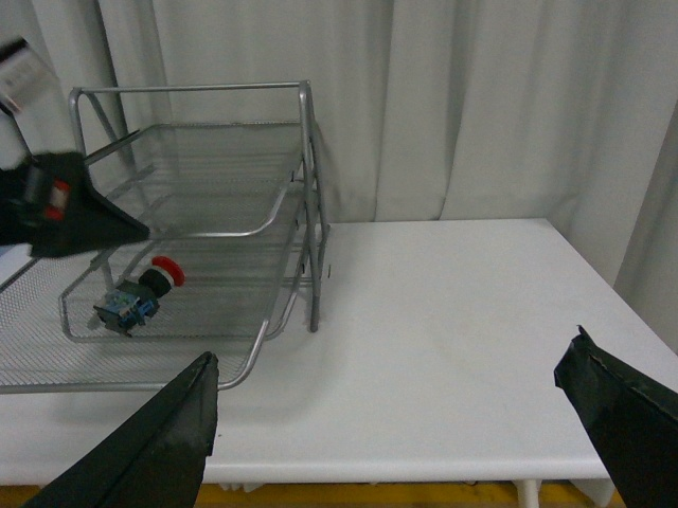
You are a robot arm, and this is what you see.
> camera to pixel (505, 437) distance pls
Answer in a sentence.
The distance from the camera to pixel (505, 437) comes out to 0.386 metres.
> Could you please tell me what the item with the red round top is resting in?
A wire mesh basket of the rack
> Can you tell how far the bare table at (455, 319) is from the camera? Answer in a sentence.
The estimated depth of the bare table at (455, 319) from the camera is 0.535 metres.
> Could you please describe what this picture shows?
A metal mesh rack holding a small red-topped device stands on a white table in front of pale curtains, with dark gripper fingers at the edges of the view.
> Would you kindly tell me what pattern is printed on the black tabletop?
The tabletop is white and plain
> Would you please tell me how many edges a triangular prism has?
Nine edges
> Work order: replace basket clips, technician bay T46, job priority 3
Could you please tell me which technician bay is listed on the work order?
T46
